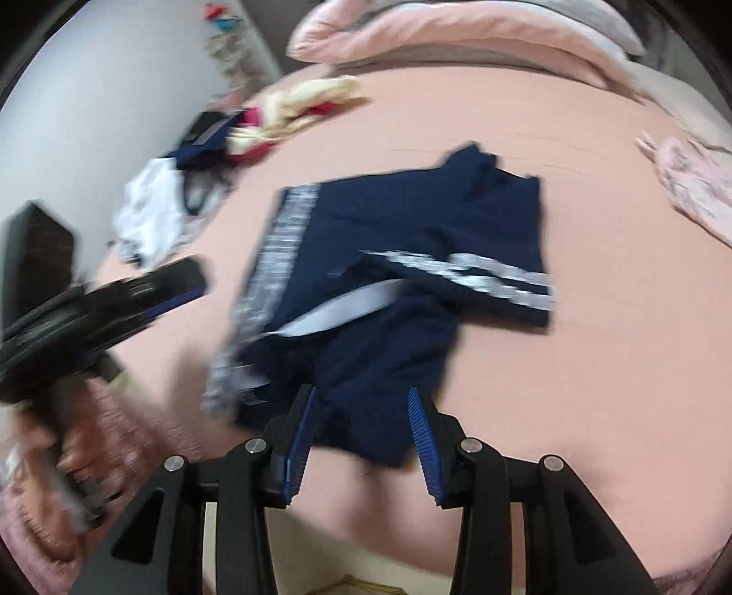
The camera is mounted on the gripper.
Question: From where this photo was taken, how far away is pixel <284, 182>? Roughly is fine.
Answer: about 33 cm

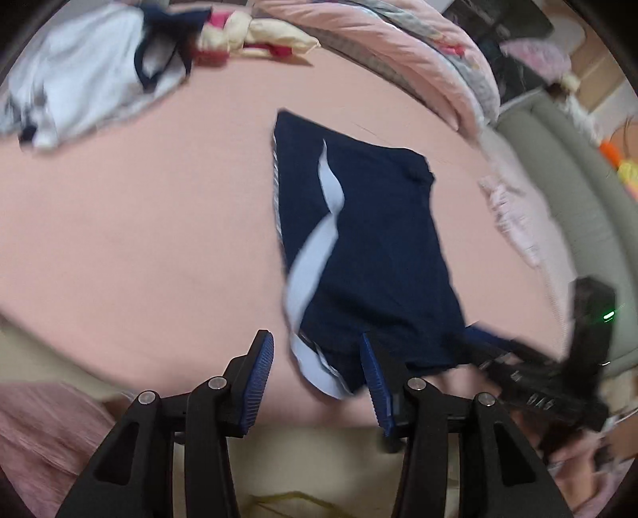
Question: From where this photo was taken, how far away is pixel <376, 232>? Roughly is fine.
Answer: about 21 cm

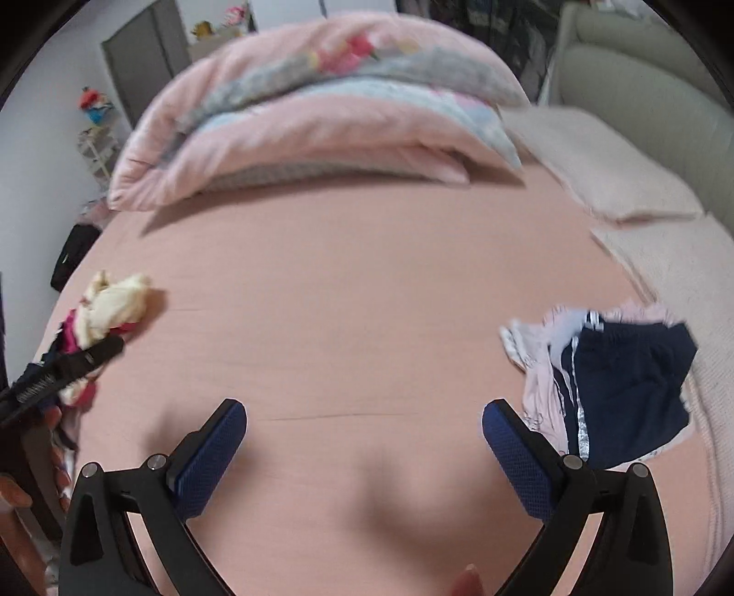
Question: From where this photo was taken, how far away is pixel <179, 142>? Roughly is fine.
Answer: about 42 cm

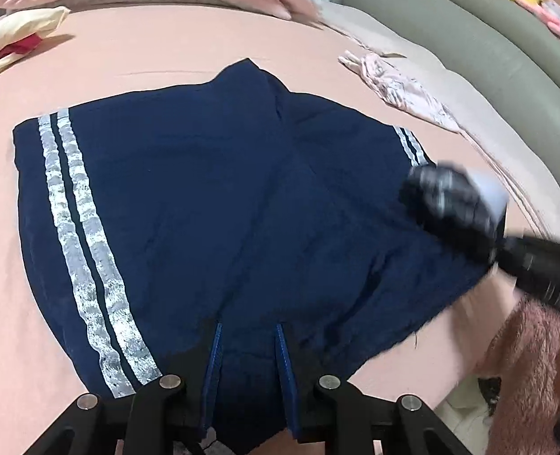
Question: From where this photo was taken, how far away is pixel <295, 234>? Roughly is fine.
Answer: about 16 cm

